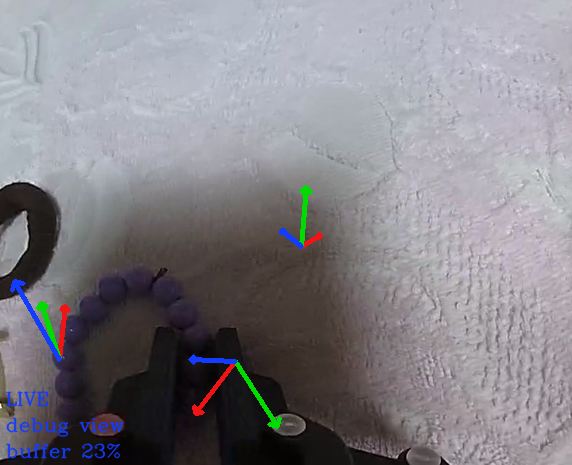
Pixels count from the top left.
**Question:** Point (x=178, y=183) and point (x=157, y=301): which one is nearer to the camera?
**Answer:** point (x=157, y=301)

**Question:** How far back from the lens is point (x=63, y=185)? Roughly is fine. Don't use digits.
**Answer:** one hundred sixty millimetres

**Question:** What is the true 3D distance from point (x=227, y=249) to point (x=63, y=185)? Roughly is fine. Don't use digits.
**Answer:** eighty-one millimetres

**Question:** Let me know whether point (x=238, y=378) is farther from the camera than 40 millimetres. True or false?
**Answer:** true

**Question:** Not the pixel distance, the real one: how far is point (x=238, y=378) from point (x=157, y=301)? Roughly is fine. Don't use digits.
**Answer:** forty-four millimetres

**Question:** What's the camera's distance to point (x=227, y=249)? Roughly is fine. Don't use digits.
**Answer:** one hundred thirty-three millimetres

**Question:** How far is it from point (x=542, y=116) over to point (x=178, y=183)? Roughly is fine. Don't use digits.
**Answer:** one hundred thirty millimetres

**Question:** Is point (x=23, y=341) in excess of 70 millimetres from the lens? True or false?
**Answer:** true

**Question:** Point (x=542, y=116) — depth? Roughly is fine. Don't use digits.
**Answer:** one hundred twenty-seven millimetres

